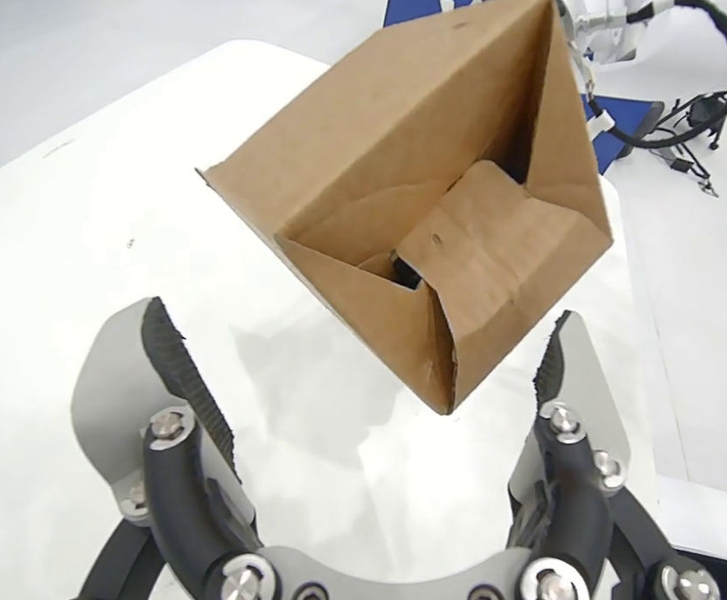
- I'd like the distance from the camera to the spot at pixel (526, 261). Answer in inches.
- 4.1 in
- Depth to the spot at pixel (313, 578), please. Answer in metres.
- 0.059 m
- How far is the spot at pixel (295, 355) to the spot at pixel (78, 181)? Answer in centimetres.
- 25.7 cm
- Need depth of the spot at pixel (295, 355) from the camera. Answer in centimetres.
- 30.3 cm
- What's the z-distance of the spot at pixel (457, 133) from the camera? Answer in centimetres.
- 9.5 cm
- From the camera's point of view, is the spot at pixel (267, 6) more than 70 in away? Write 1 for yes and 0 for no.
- 1
